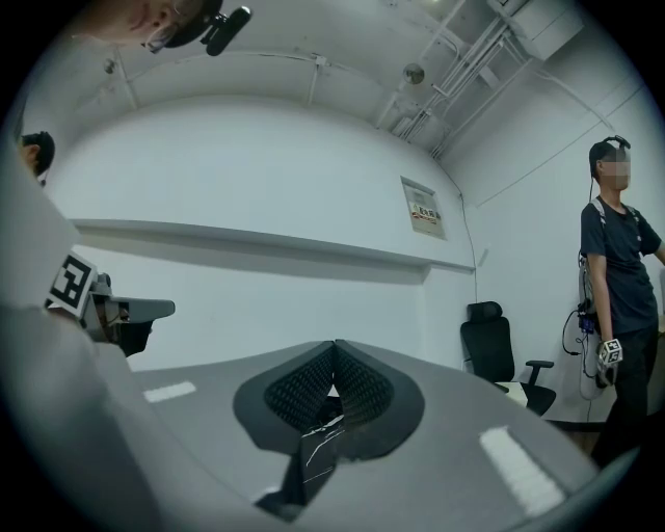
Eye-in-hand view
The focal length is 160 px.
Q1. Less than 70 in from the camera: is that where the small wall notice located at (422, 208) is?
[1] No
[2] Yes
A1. 2

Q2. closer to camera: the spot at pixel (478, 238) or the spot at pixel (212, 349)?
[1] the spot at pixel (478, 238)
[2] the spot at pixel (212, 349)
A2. 2

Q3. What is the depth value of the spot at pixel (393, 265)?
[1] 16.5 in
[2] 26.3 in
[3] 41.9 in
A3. 3

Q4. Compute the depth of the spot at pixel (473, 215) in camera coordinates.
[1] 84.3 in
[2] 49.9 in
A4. 2

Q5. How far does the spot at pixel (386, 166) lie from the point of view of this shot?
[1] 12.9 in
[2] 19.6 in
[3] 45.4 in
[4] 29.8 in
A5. 3

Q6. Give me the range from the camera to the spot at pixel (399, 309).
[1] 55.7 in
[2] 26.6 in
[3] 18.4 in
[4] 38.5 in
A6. 4

